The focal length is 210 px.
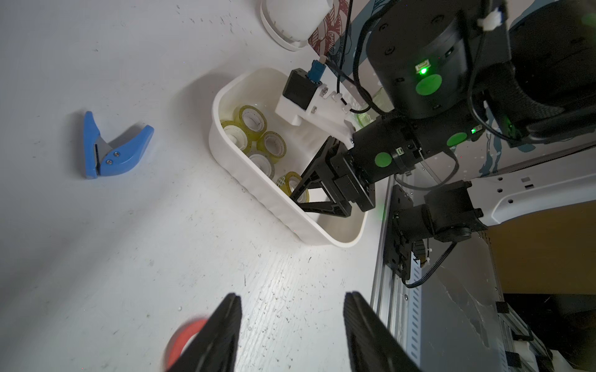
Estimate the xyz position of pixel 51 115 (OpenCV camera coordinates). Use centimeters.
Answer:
(-22.5, -5.8, 19.3)

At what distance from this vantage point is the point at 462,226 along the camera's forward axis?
349 millimetres

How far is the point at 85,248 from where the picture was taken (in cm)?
17.6

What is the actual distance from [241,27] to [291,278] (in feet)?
1.378

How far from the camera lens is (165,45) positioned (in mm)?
288

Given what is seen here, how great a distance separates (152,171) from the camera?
0.738ft

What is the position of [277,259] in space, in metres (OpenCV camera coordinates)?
(-0.021, 0.096, 0.274)

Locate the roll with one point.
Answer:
[290, 182]

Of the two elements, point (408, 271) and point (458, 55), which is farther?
point (408, 271)

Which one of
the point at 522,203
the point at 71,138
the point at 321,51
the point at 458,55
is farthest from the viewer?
the point at 321,51

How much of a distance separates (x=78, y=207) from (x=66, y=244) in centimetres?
2.9

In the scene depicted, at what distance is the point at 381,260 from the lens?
1.295ft

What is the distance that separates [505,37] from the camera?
0.404 ft

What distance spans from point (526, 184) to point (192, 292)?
0.458 m

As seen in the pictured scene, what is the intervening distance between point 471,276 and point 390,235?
38.5 cm

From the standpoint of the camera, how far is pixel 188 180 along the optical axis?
244mm

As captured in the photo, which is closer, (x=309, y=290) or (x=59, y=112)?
(x=59, y=112)

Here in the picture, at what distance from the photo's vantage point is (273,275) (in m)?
0.263
